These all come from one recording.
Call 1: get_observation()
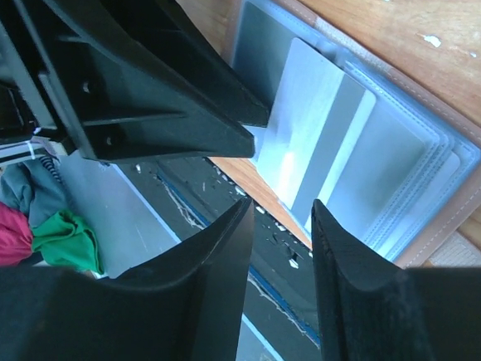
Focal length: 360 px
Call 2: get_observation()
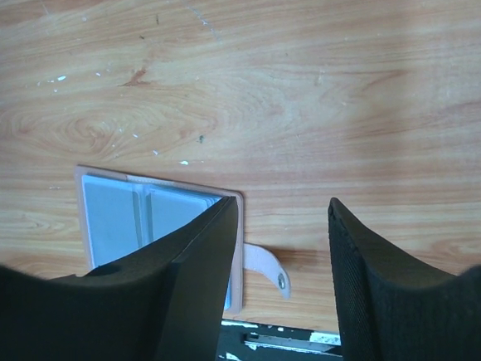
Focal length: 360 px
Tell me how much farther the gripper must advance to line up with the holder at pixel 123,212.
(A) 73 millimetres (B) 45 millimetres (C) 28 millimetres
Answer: (A) 73 millimetres
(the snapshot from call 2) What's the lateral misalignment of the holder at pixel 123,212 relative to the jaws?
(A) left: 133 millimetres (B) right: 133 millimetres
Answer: (A) left: 133 millimetres
